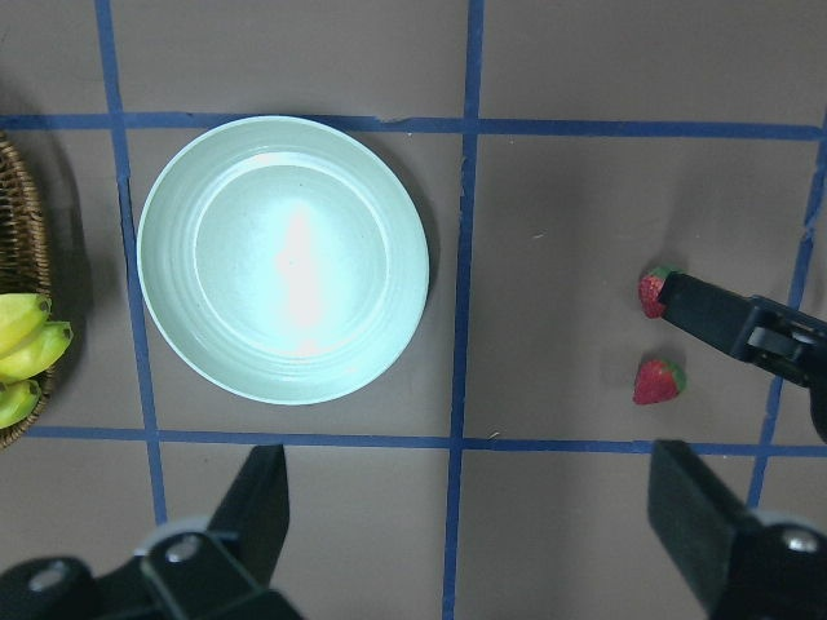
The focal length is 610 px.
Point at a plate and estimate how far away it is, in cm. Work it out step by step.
Location: (282, 248)
Opposite edges: (138, 260), (427, 260)
Apparent size = 427 - 138 = 289 px
Real size: about 19.5 cm
Depth = focal length * real size / apparent size = 610 * 19.5 / 289 = 41.2 cm
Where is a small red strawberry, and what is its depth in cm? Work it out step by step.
Location: (662, 380)
Opposite edges: (635, 381), (685, 381)
Apparent size = 685 - 635 = 50 px
Real size: about 3.6 cm
Depth = focal length * real size / apparent size = 610 * 3.6 / 50 = 43.9 cm
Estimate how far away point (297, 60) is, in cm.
39.3
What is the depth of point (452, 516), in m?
0.492
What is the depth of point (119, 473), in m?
0.485
